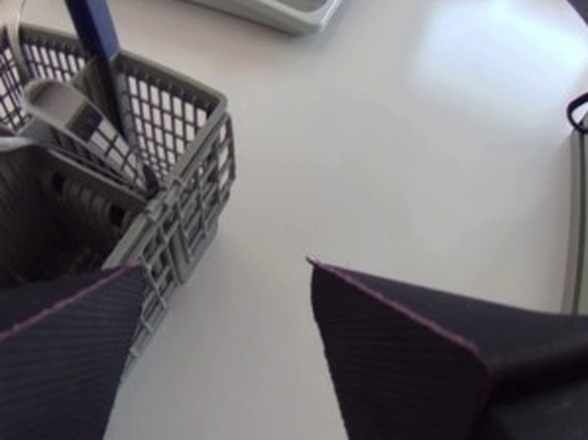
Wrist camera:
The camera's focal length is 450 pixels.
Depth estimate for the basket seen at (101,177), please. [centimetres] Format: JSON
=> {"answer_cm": 17}
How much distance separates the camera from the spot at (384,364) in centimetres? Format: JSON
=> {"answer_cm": 7}
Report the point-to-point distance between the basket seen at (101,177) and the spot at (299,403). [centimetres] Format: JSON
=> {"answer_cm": 17}
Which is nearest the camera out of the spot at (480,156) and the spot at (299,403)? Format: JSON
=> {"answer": "spot at (299,403)"}
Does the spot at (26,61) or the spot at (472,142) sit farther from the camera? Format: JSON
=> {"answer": "spot at (472,142)"}
